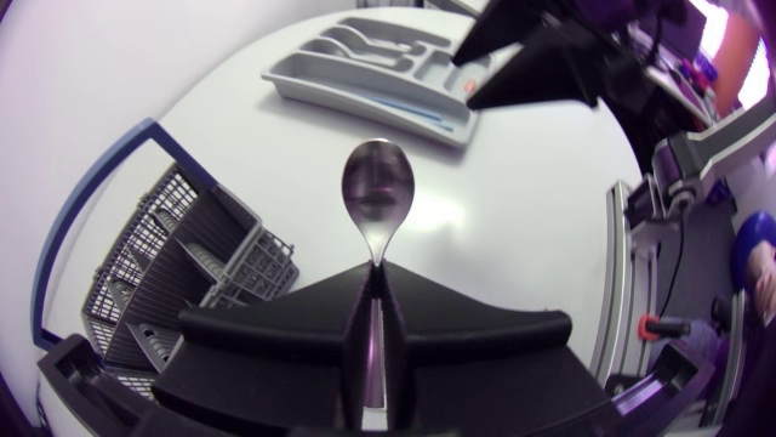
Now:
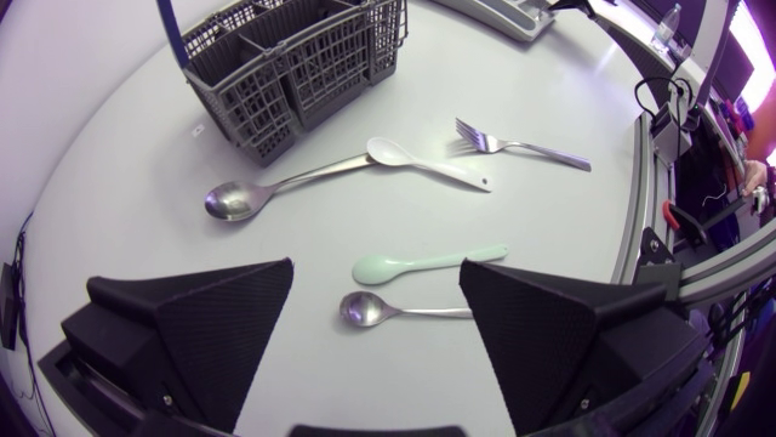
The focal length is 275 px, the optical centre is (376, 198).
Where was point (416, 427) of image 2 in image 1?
out of view
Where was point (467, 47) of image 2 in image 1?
hidden
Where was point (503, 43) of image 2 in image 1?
[431, 158]
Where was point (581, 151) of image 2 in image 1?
[538, 301]
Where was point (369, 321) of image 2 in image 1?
out of view
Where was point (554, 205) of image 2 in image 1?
hidden
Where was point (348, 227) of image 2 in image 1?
out of view
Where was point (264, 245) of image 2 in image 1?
out of view
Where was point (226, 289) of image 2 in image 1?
on the gripper
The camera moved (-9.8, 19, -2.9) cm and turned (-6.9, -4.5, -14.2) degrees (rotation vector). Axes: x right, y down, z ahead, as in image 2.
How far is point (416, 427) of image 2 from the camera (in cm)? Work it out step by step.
In image 1: out of view, so can't triangulate
Depth ≈ 16.6 cm
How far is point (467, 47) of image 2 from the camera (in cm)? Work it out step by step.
In image 1: hidden, so can't triangulate
Depth ≈ 36.2 cm
